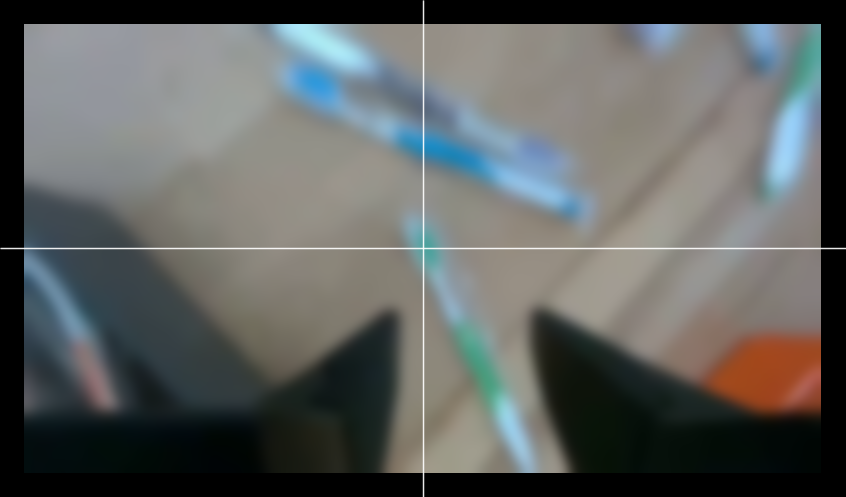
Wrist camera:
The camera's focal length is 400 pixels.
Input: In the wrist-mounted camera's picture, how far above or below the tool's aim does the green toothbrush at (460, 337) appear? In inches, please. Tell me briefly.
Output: I'd say 2.8 inches down.
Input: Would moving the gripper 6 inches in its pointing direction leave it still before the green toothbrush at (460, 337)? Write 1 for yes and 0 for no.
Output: 0
